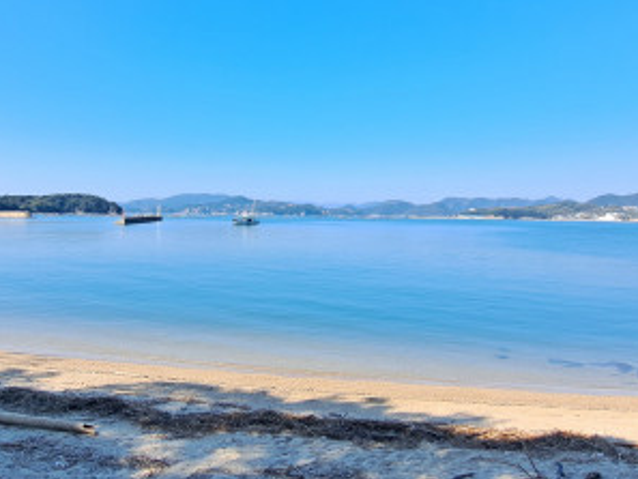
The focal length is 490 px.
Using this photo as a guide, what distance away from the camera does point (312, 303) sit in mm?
17716

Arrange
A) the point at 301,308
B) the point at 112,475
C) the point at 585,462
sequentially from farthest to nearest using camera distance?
the point at 301,308
the point at 585,462
the point at 112,475

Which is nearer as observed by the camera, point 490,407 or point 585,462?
point 585,462

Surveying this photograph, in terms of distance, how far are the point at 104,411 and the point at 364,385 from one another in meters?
4.79

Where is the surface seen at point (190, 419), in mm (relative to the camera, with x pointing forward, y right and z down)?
(5840, -1617, 2194)

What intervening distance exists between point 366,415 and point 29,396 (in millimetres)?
4648

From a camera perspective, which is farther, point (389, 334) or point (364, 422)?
point (389, 334)

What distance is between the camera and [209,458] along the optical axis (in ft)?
15.6

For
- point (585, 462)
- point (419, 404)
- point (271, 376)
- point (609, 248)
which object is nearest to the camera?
point (585, 462)

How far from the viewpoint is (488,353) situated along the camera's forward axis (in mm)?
12278

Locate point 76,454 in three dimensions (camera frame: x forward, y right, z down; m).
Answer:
(4.54, -2.39, 2.09)

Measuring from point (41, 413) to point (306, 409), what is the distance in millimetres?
3556

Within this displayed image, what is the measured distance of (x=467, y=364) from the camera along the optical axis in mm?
11299

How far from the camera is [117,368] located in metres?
9.29

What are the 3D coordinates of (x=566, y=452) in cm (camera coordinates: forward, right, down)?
(552, 249, 221)

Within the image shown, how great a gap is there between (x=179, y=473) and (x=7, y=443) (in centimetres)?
190

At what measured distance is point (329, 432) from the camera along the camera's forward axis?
578 cm

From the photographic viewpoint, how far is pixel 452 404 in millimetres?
7922

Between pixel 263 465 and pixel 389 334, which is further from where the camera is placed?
pixel 389 334

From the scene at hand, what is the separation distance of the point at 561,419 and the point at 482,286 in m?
16.4

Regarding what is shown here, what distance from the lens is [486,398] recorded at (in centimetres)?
874

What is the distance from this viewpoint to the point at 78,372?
8.46 m

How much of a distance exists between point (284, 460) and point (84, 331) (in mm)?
9637
